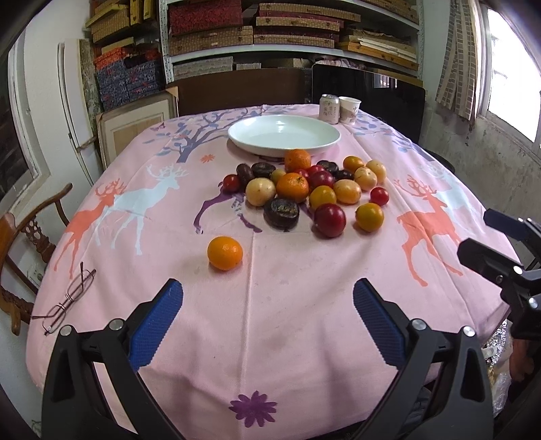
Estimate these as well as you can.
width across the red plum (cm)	3.9
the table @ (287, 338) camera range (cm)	15.8
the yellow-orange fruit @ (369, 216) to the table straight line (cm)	17.2
